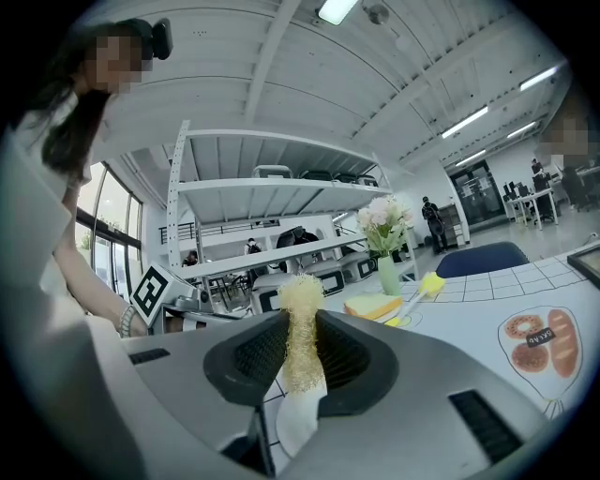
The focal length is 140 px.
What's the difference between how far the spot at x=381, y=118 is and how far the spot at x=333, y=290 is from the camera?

75.7 cm

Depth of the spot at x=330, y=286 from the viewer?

99.9 cm

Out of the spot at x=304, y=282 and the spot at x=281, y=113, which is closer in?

the spot at x=304, y=282

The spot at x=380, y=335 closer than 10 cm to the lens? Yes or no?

yes

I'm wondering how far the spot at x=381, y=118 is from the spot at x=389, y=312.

292.1 cm

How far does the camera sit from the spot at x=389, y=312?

26.7 cm

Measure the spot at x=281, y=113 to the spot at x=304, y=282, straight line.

235.1 cm

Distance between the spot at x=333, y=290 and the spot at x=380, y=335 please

100.1 cm

